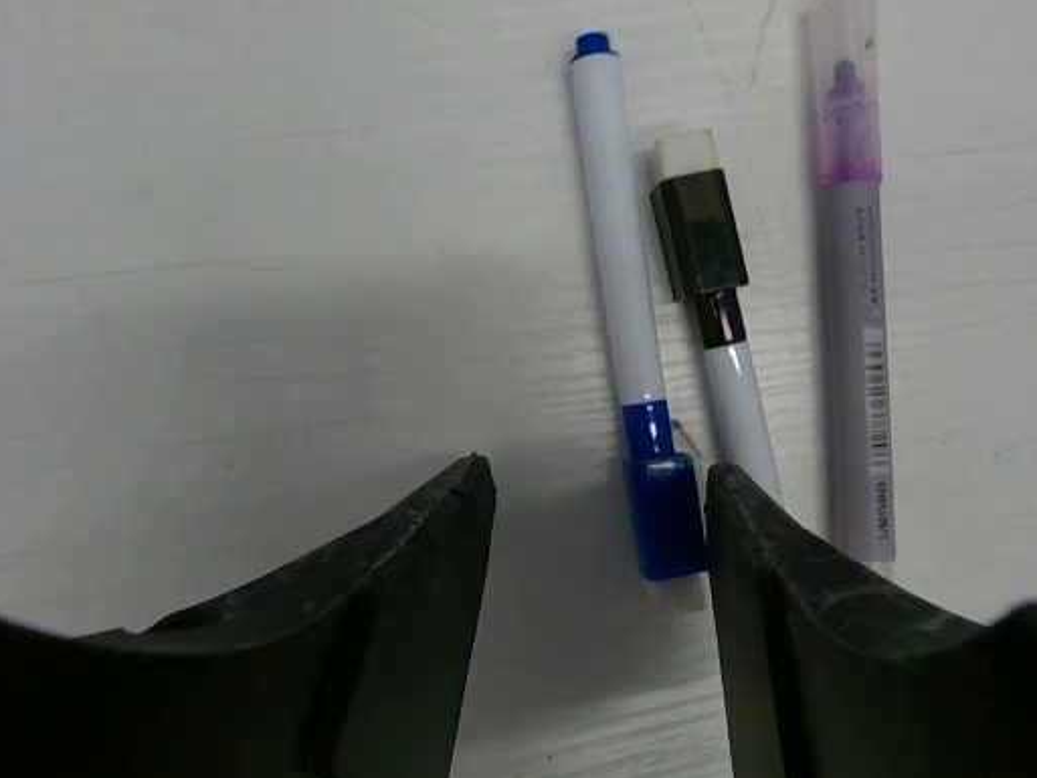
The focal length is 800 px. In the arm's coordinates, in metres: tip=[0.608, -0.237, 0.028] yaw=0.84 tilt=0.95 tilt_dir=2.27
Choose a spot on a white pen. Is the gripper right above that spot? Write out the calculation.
White pen: at (843, 15)
Where the gripper would land: (589, 478)
Error right in the image: about 0.049 m
Error up in the image: about 0.092 m
Image right, in the arm's axes = (cos(yaw), sin(yaw)) = (cos(0.84), sin(0.84)) = (0.667, 0.745)
Image up, in the arm's axes = (-sin(yaw), cos(yaw)) = (-0.745, 0.667)
Move = error right * image right + error up * image up = 0.049 * (0.667, 0.745) + 0.092 * (-0.745, 0.667) = (-0.036, 0.098) m
Goal = tip + move = (0.608, -0.237) + (-0.036, 0.098) = (0.572, -0.139) m
Length of the move = sqrt((-0.036)^2 + 0.098^2) = 0.104 m
Lined up (within 0.02 m)? 0.104 >= 0.02, so no
